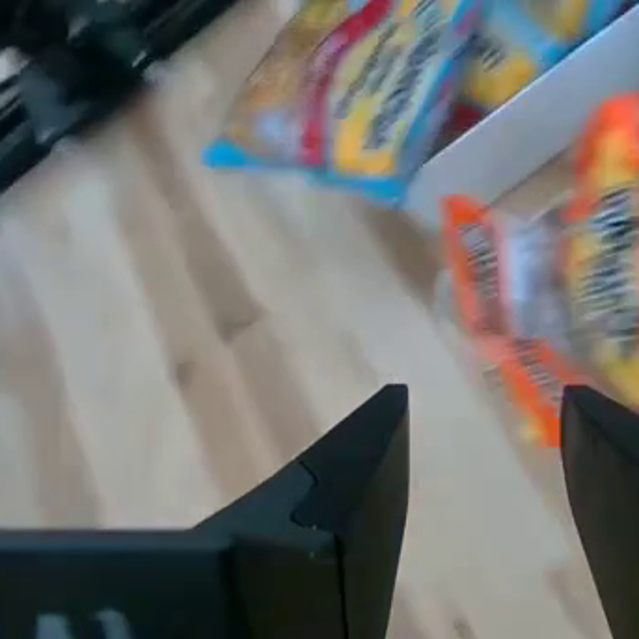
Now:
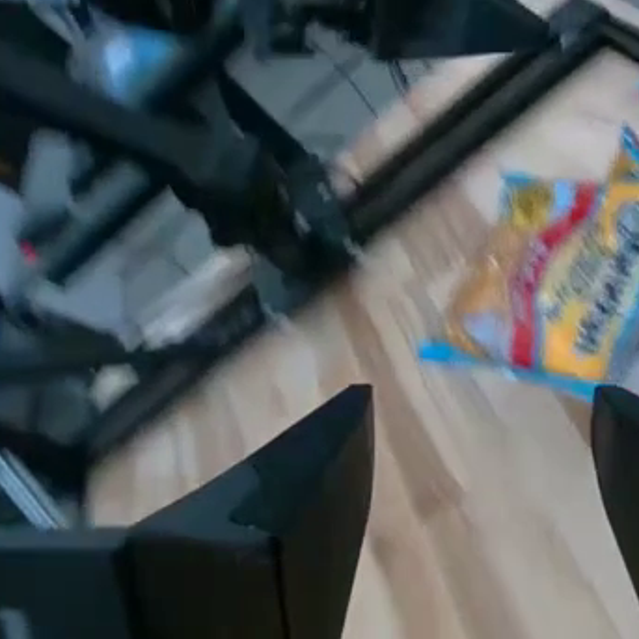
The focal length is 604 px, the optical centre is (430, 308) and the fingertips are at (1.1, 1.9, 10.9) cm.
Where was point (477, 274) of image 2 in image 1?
[266, 72]
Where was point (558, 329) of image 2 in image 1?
[349, 126]
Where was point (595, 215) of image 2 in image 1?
[392, 9]
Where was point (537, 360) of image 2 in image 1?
[327, 159]
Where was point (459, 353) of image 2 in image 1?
[245, 155]
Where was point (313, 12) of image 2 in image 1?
out of view
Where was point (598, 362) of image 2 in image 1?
[388, 157]
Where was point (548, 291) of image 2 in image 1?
[340, 86]
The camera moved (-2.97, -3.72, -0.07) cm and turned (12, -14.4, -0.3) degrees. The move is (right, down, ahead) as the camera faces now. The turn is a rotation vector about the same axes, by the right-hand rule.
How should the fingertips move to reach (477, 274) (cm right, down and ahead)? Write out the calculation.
In image 1: (266, 72)
Lens distortion: small
With the camera's turn undone = (266, 72) rotated by (-12, 14.4, 0.3) degrees = (428, 214)
Shift in y = 214 - 274 = -60 px
Pixels from centre = 214 - 308 = -94 px
Depth = (focal length * move down - pixels from centre * move ahead) / shift = (604 * (-3.72) - (-94) * (-0.07)) / (-60) = (-2246.88 - 6.58) / (-60) = -2253.46 / (-60) = 37.6 cm
Right of the camera = (x - centre x) * depth / focal length = (477 - 430) * 37.6 / 604 = 2.9 cm
Down from the camera = (y - centre y) * depth / focal length = (274 - 308) * 37.6 / 604 = -2.1 cm
Offset = (right, down, depth) - fingertips = (2.9, -2.1, 37.6) - (1.1, 1.9, 10.9) = (1.8, -4.0, 26.7) cm
Between the fingers? no
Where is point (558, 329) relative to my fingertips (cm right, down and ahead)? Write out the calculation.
In image 1: (349, 126)
Lens distortion: small
With the camera's turn undone = (349, 126) rotated by (-12, 14.4, 0.3) degrees = (503, 258)
Shift in y = 258 - 329 = -71 px
Pixels from centre = 258 - 308 = -50 px
Depth = (focal length * move down - pixels from centre * move ahead) / shift = (604 * (-3.72) - (-50) * (-0.07)) / (-71) = (-2246.88 - 3.5) / (-71) = -2250.38 / (-71) = 31.7 cm
Right of the camera = (x - centre x) * depth / focal length = (558 - 430) * 31.7 / 604 = 6.7 cm
Down from the camera = (y - centre y) * depth / focal length = (329 - 308) * 31.7 / 604 = 1.1 cm
Offset = (right, down, depth) - fingertips = (6.7, 1.1, 31.7) - (1.1, 1.9, 10.9) = (5.6, -0.8, 20.8) cm
Between the fingers? no
